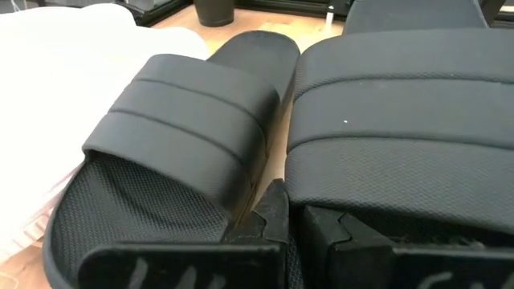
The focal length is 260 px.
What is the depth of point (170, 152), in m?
0.111
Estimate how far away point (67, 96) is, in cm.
18.4
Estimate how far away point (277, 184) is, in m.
0.100
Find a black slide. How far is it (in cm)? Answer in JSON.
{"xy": [161, 188], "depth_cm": 12.5}
